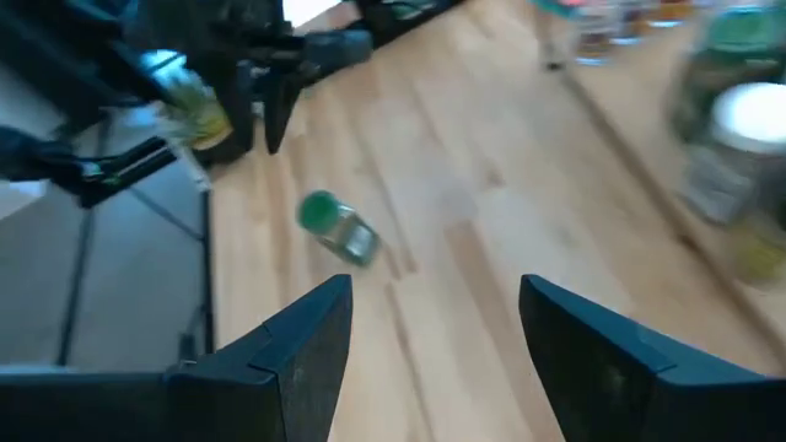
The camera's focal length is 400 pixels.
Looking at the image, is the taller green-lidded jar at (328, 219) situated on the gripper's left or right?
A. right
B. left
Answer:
B
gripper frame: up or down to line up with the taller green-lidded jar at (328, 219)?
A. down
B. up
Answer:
A
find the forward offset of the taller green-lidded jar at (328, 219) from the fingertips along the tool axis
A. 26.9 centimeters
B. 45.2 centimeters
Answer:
A
